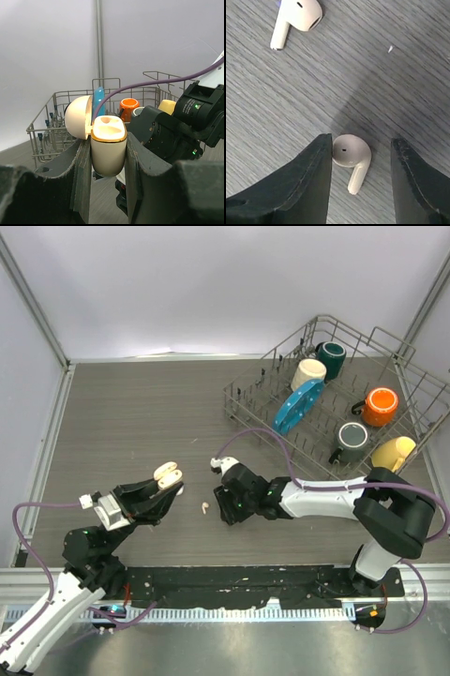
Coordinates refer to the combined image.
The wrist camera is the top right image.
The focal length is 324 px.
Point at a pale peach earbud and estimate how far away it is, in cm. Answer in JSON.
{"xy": [351, 157], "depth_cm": 14.8}
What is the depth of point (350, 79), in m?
0.147
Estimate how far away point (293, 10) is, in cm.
13.1
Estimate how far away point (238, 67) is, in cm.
16.0
